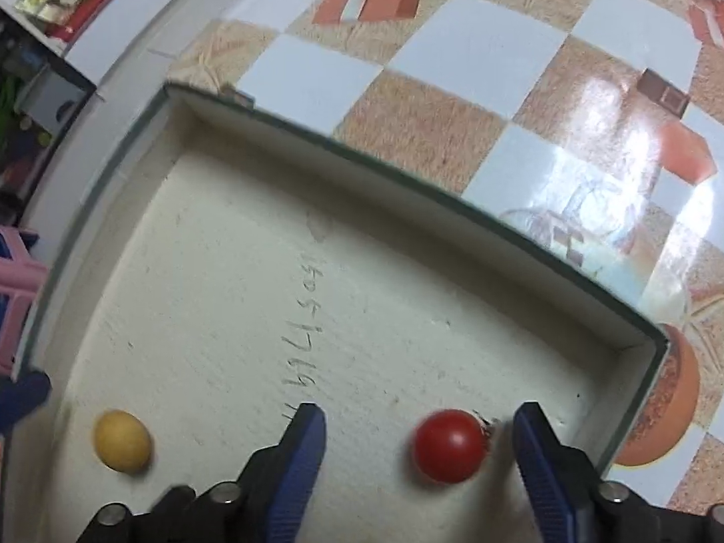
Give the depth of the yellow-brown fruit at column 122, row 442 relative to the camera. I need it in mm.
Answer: approx. 119 millimetres
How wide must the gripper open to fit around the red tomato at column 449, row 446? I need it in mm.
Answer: approx. 23 millimetres
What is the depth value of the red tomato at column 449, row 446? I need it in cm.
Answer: approx. 11.2 centimetres
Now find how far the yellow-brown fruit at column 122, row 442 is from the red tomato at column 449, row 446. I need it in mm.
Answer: approx. 121 millimetres
